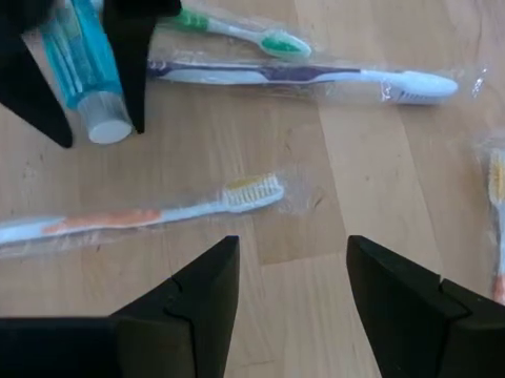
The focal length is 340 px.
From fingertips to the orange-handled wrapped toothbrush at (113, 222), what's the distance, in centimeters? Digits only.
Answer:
11.4
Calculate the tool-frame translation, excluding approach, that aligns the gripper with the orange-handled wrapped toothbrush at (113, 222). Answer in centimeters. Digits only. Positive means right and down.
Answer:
-8.9, 2.3
